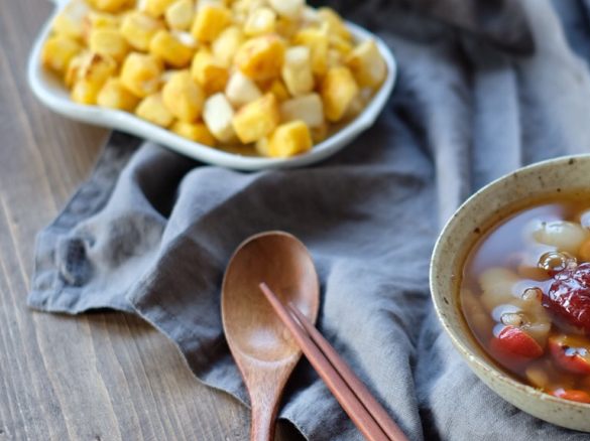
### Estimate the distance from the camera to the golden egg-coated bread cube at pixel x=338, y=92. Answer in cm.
54.4 cm.

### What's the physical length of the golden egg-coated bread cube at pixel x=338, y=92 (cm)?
2.2 cm.

